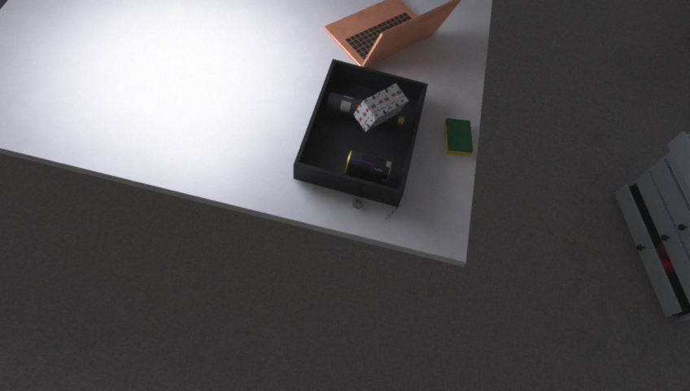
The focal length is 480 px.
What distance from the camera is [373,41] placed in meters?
1.618

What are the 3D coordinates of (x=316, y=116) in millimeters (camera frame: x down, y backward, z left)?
(-226, -1377, 82)

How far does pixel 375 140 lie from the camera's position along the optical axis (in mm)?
1433

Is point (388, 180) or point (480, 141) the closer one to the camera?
point (388, 180)

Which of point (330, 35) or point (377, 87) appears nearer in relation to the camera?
point (377, 87)

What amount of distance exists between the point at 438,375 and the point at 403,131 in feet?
3.166

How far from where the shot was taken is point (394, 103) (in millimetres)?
1344

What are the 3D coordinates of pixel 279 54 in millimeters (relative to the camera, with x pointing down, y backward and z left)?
(-453, -1562, 211)

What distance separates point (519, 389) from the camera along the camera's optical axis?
1.836 metres

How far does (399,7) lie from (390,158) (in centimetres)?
63.7

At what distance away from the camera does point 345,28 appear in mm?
1633

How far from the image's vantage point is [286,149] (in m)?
1.389

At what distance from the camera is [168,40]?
1.545m

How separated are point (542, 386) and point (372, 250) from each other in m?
0.834

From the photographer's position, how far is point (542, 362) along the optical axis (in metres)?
1.894

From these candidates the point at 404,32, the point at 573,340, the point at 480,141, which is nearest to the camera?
the point at 404,32

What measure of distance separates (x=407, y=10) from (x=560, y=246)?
4.033 ft
